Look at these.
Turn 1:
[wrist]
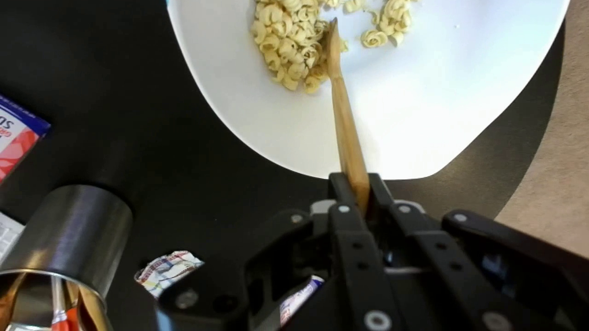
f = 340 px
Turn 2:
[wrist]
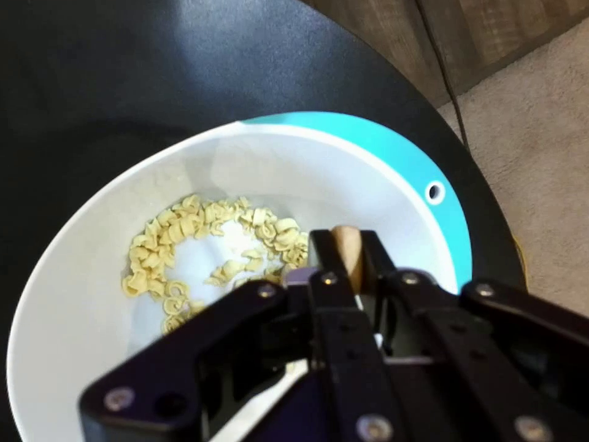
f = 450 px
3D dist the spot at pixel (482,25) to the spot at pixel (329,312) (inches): 53.0
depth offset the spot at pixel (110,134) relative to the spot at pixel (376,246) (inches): 8.4
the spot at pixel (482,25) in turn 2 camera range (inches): 48.7
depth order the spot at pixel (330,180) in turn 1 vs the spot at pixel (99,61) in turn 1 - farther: spot at pixel (99,61) in turn 1
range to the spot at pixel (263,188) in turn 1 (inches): 21.3
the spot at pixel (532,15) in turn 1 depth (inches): 9.7
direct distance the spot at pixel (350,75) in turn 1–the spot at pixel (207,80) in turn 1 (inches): 6.5
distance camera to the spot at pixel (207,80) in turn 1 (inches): 11.9
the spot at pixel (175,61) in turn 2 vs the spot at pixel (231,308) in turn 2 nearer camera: spot at pixel (231,308) in turn 2
